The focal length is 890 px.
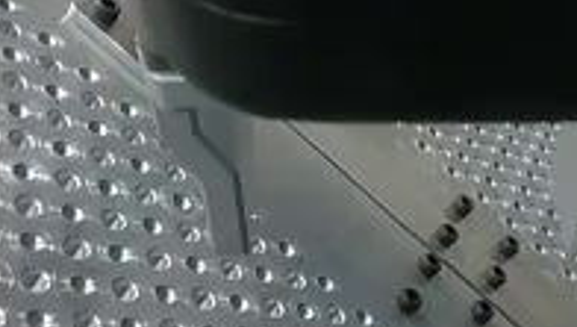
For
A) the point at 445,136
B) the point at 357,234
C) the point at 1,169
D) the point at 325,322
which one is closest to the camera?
the point at 1,169

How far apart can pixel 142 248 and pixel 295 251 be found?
0.067m

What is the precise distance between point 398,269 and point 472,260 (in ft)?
0.174

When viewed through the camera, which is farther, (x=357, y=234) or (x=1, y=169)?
(x=357, y=234)

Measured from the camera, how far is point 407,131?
45.4 centimetres

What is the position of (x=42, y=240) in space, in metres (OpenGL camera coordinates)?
(-0.076, -0.024, -0.281)

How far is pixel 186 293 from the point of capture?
0.297 metres

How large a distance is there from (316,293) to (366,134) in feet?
0.392

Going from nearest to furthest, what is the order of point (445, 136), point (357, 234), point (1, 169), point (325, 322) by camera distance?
1. point (1, 169)
2. point (325, 322)
3. point (357, 234)
4. point (445, 136)

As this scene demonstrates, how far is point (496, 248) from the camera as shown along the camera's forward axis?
426mm

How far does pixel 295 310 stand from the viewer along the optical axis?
0.321 metres

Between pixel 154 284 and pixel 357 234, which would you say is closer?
pixel 154 284

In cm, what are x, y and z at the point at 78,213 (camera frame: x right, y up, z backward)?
(-6.9, -1.6, -29.7)

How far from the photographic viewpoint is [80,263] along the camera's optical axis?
28.2 centimetres

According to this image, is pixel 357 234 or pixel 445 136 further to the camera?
pixel 445 136

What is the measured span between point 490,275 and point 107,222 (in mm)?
183

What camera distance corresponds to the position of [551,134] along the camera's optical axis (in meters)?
0.555

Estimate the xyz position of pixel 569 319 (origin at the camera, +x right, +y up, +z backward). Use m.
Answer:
(0.135, -0.075, -0.420)

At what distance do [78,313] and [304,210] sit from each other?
4.70 inches

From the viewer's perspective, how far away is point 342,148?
1.345 ft

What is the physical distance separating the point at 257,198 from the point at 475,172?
0.524 feet

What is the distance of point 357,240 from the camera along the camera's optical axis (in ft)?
1.212

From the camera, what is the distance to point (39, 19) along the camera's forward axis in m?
0.353
